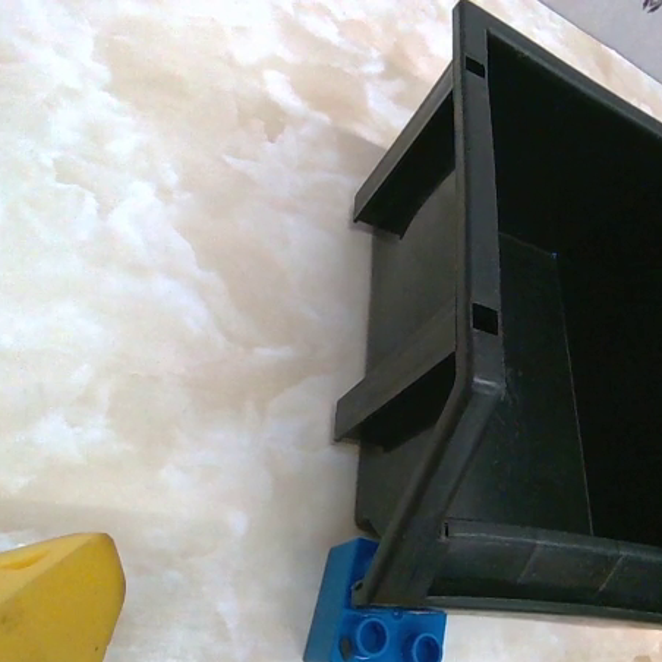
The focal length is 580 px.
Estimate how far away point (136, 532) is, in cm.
14.7
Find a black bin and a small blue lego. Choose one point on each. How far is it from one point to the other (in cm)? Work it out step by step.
Black bin: at (574, 293), depth ≈ 26.7 cm
Small blue lego: at (377, 640), depth ≈ 14.6 cm
Difference across the image ≈ 13.3 cm
Depth difference = 26.7 - 14.6 = 12.1 cm
Total distance = sqrt(difference across the image^2 + depth difference^2) = sqrt(13.3^2 + 12.1^2) = 18.0 cm
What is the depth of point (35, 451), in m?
0.143
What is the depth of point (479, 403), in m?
0.122
